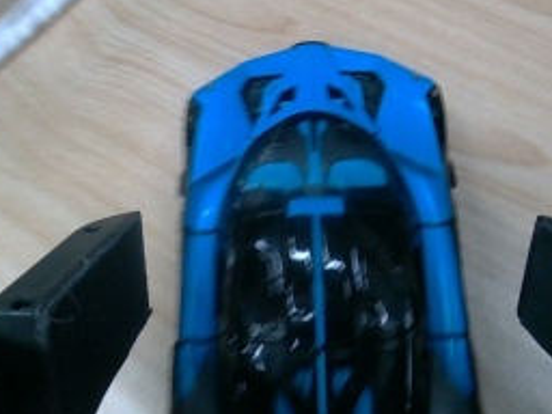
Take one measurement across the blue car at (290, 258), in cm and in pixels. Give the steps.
Real size ≈ 5.9 cm
Opposite edges: (184, 258), (458, 258)
Size in the image = 458 − 184 = 274 px
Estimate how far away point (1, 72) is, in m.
0.163
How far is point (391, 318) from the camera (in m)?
0.083
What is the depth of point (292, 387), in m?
0.080
